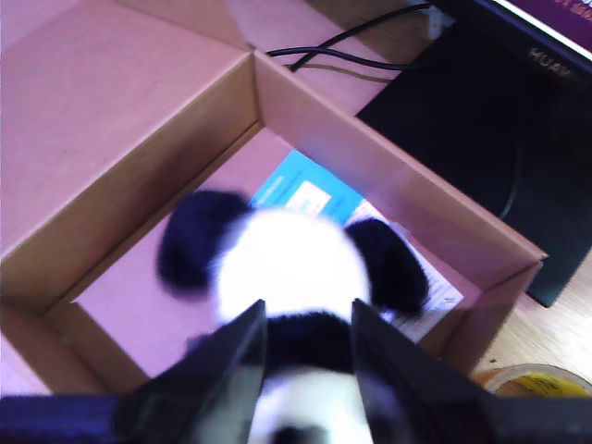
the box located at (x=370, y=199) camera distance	29cm.
